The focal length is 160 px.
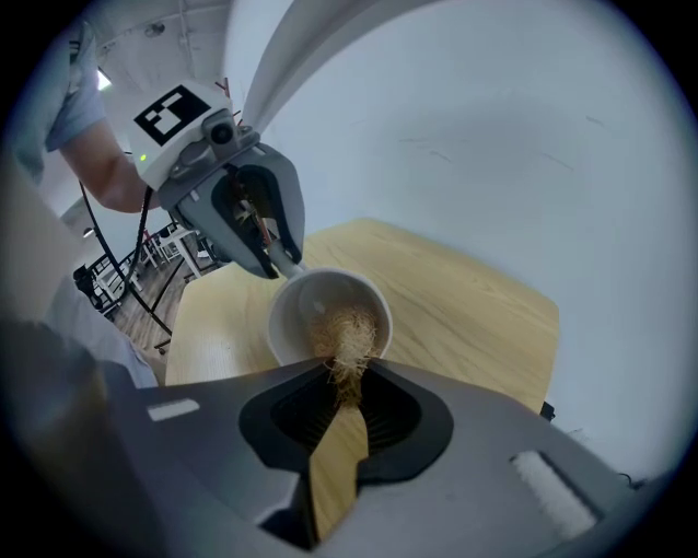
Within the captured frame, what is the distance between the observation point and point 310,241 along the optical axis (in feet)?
1.50

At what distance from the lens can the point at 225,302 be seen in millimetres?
274

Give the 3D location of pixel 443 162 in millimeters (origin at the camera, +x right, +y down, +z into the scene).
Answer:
(205, -253, 283)

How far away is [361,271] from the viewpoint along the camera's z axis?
1.047 ft

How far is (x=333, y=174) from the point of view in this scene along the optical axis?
617mm

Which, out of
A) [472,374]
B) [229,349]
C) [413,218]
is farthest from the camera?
[413,218]

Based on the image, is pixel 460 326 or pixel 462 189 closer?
pixel 460 326

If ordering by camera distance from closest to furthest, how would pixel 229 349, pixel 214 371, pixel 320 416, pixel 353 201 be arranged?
pixel 320 416, pixel 214 371, pixel 229 349, pixel 353 201

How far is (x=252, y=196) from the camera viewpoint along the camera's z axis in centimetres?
15.0

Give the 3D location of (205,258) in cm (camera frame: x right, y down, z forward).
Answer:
(-188.6, -25.9, 176.2)

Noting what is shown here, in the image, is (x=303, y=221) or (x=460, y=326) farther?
(x=460, y=326)

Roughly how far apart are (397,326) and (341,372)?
0.478ft

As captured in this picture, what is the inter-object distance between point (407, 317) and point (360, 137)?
0.53 metres

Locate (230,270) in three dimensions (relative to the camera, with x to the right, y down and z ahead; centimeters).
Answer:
(-29.4, -2.0, 35.9)

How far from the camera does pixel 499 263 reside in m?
0.28

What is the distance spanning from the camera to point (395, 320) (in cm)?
22.5

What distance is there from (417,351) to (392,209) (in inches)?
16.58

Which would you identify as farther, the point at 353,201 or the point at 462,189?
the point at 353,201

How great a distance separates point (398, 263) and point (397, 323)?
150mm

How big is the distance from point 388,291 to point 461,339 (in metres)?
0.13

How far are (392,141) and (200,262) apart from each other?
249.9 cm

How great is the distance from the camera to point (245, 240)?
10.6 centimetres

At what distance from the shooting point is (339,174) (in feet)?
1.91
